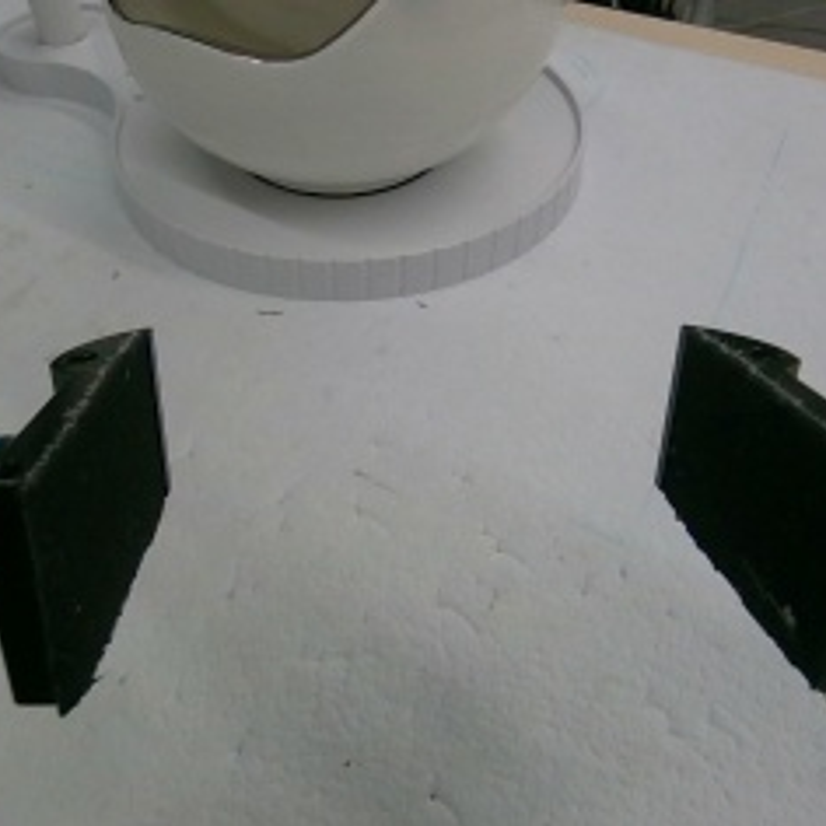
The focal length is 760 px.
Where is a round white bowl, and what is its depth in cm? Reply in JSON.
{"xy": [334, 120], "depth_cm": 19.5}
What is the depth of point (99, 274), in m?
0.238
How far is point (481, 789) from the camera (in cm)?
14.0
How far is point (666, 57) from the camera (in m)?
0.327
